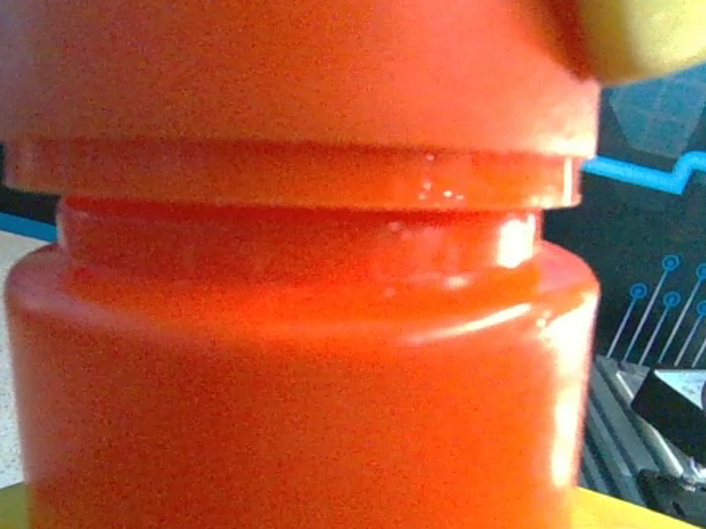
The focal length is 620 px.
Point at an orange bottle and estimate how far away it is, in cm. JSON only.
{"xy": [306, 107], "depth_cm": 4.3}
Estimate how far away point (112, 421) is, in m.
0.048
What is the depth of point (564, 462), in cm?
5.5
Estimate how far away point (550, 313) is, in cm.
5.1
